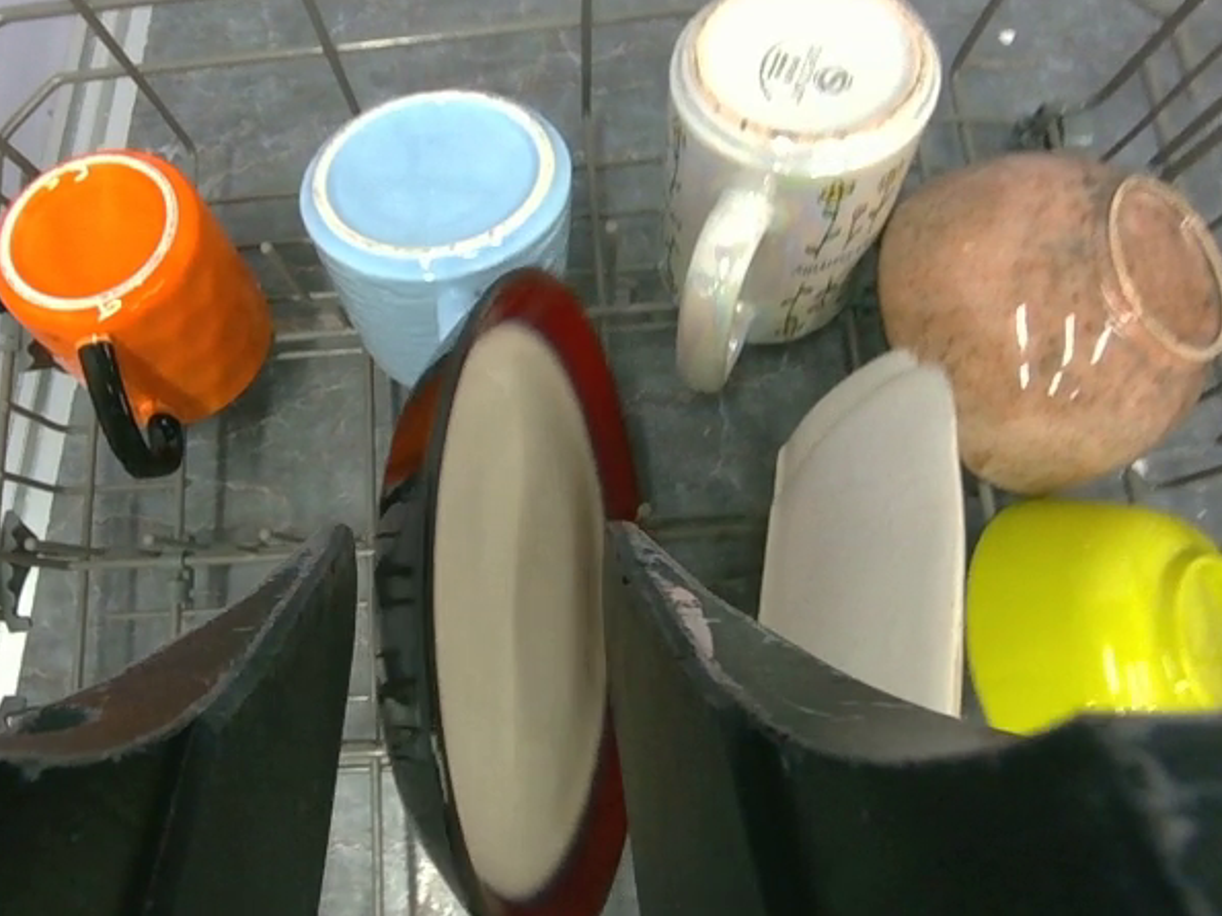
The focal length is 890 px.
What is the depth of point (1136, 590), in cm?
27.5
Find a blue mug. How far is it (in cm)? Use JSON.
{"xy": [434, 194], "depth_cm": 32.6}
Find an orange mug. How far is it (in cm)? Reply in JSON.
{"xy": [120, 276], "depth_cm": 32.4}
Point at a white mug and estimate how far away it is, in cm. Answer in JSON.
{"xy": [804, 77], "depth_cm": 28.8}
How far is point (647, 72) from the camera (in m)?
0.462
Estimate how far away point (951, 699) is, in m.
0.161
